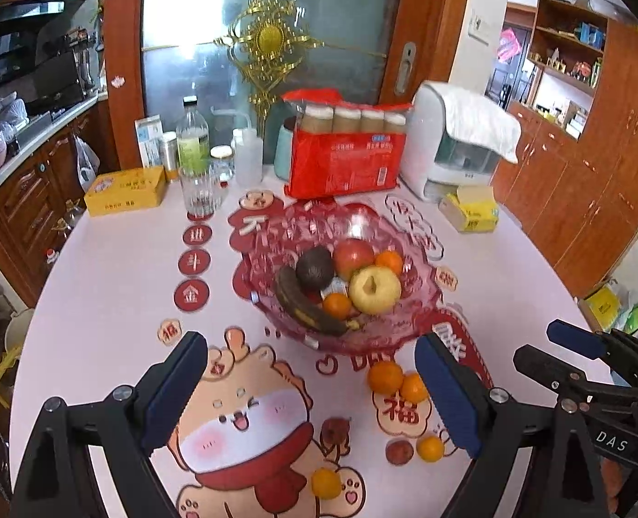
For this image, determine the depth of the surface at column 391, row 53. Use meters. The surface at column 391, row 53 sits about 0.553 m away.
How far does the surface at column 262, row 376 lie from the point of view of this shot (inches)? Roughly 12.5 in.
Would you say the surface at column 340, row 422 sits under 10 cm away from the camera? nope
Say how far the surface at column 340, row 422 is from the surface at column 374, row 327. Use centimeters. I'd say 13.6 cm.
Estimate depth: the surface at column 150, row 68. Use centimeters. Estimated at 45.0 cm.
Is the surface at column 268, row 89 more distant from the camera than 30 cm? yep
